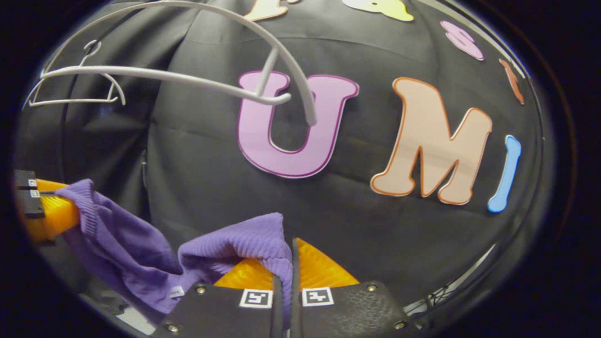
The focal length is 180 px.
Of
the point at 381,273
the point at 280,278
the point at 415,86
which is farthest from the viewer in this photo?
the point at 381,273

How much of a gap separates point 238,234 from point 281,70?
0.448 m

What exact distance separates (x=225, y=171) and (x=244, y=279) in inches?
16.75

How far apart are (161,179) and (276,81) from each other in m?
0.519

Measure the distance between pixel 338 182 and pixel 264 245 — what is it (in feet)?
1.098

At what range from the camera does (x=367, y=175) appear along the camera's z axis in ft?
1.303

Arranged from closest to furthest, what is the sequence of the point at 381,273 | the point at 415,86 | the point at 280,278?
the point at 280,278 → the point at 415,86 → the point at 381,273

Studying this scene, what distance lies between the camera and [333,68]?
36.7cm

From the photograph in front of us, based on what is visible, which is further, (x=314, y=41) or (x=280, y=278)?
(x=314, y=41)

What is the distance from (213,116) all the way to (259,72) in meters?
0.194

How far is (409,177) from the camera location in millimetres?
367

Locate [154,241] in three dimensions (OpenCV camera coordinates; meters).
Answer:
(-0.135, 0.079, 0.112)

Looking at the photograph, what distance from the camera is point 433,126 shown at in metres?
0.326

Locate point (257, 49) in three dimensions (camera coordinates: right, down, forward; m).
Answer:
(-0.112, -0.385, 0.389)

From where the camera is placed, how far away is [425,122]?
1.076 ft

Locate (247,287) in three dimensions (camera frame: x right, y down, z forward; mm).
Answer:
(-26, 72, 72)

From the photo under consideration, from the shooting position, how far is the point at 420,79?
0.311 m

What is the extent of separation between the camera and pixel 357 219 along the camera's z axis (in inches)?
16.46

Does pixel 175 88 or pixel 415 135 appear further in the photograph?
pixel 175 88

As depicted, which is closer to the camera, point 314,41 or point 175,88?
point 314,41

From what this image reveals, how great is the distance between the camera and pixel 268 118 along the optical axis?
1.452 feet

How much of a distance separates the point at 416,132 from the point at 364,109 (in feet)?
0.448

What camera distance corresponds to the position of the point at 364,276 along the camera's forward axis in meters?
0.425
